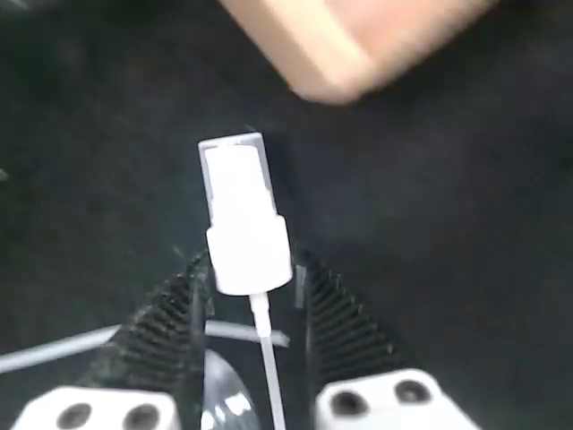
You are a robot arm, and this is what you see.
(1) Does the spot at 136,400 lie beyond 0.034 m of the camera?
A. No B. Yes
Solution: B.
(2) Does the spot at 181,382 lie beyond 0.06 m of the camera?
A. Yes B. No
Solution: A.
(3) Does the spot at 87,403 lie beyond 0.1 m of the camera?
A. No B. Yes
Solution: A.
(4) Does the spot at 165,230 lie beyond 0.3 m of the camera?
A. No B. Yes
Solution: A.
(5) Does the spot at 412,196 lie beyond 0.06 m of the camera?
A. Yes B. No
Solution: A.
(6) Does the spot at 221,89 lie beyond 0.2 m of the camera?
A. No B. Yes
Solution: A.
